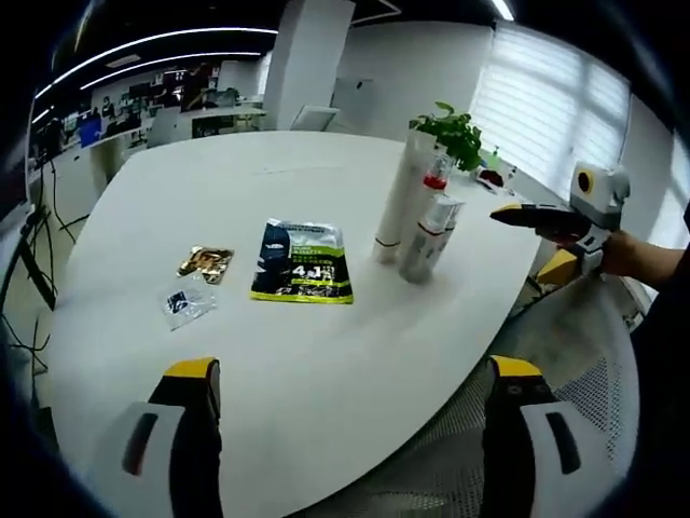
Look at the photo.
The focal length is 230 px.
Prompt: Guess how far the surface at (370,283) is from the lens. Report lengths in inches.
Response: approx. 11.6 in

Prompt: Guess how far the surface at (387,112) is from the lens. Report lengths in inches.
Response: approx. 102.2 in

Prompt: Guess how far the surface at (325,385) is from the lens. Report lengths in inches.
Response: approx. 7.1 in

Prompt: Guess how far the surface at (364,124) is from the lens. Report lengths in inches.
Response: approx. 115.0 in

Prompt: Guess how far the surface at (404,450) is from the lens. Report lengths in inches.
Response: approx. 5.7 in

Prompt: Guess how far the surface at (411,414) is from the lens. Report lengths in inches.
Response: approx. 6.7 in

